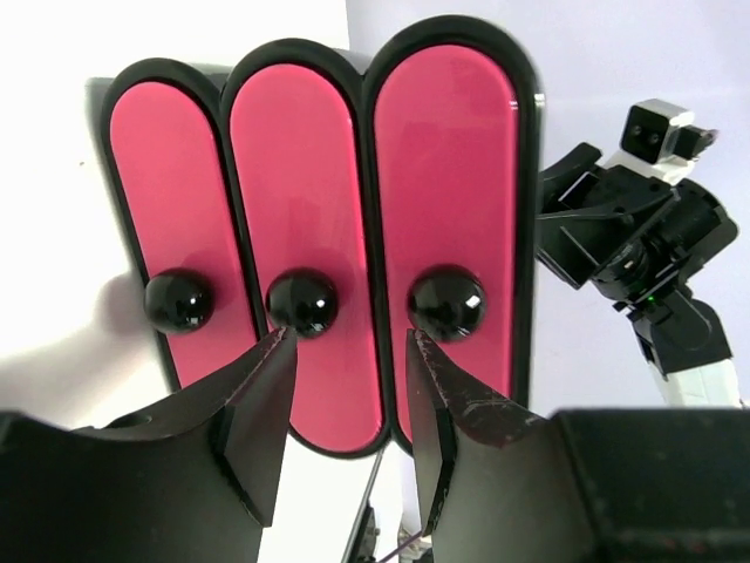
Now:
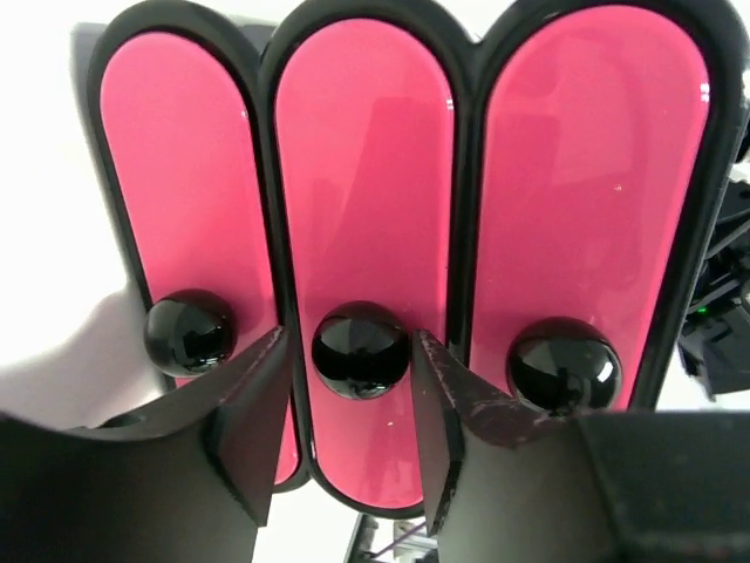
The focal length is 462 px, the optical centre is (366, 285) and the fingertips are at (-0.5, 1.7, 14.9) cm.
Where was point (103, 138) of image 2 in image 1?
[112, 161]
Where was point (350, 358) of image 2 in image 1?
[293, 308]
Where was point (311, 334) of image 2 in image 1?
[265, 291]
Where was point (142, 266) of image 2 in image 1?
[142, 255]
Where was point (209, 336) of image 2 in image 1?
[193, 301]
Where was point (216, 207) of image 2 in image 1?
[195, 204]
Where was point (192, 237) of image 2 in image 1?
[179, 228]
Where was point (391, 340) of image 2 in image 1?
[323, 294]
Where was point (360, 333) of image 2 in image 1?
[300, 288]
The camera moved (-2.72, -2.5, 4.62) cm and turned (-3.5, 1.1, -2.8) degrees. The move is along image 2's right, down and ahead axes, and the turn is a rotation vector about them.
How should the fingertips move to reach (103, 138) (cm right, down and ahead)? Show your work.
Same point in image 1: (112, 161)
Lens distortion: small, but there's too little parallax to triangulate reliably
Estimated depth ≈ 14.0 cm
Right of the camera = (x - centre x) * depth / focal length = (103 - 366) * 14.0 / 462 = -8.0 cm
Down from the camera = (y - centre y) * depth / focal length = (138 - 285) * 14.0 / 462 = -4.5 cm
Offset = (right, down, depth) - fingertips = (-8.0, -4.5, 14.0) - (-0.5, 1.7, 14.9) = (-7.5, -6.2, -0.9) cm
Between the fingers? no
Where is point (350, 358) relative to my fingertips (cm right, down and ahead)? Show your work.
Same point in image 1: (293, 308)
Lens distortion: small
Without the rotation = (293, 308) rotated by (3.5, -1.1, 2.8) degrees = (284, 276)
Disparity in y = 276 - 358 = -82 px
Pixels from centre = 276 - 285 = -9 px
Depth = (focal length * move down - pixels from centre * move ahead) / disparity = (462 * (-2.5) - (-9) * 4.62) / (-82) = (-1155 - (-41.58)) / (-82) = -1113.42 / (-82) = 13.6 cm
Right of the camera = (x - centre x) * depth / focal length = (350 - 366) * 13.6 / 462 = -0.5 cm
Down from the camera = (y - centre y) * depth / focal length = (358 - 285) * 13.6 / 462 = 2.1 cm
Offset = (right, down, depth) - fingertips = (-0.5, 2.1, 13.6) - (-0.5, 1.7, 14.9) = (0.0, 0.4, -1.3) cm
Between the fingers? yes
